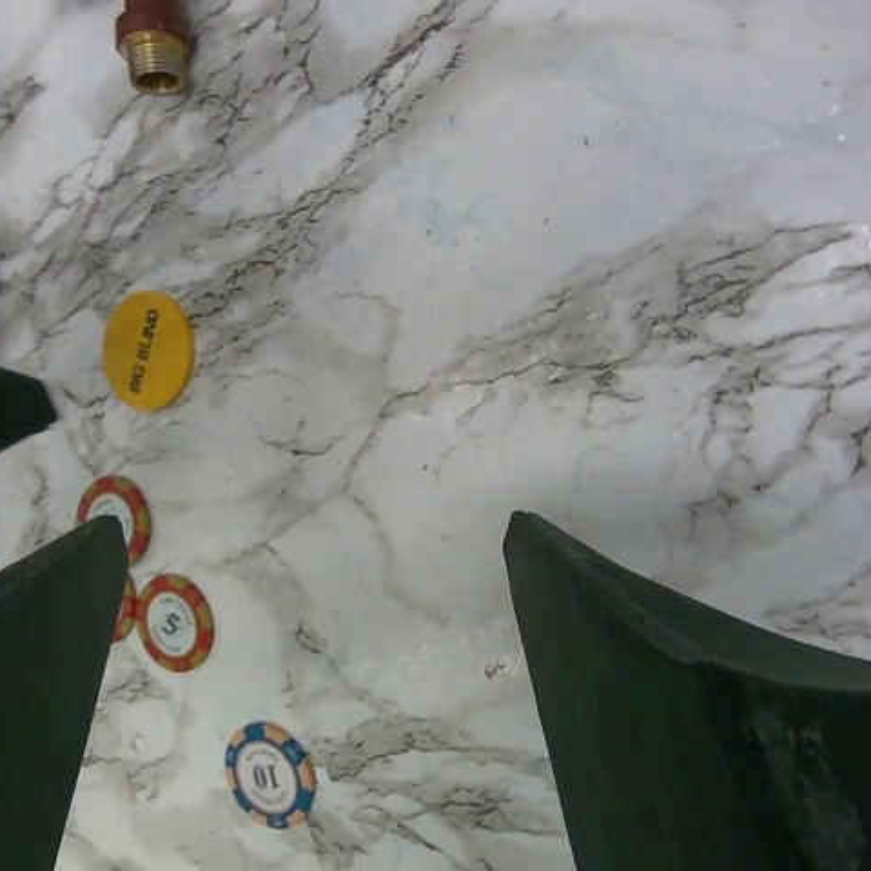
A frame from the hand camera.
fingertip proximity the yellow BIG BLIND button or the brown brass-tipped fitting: yellow BIG BLIND button
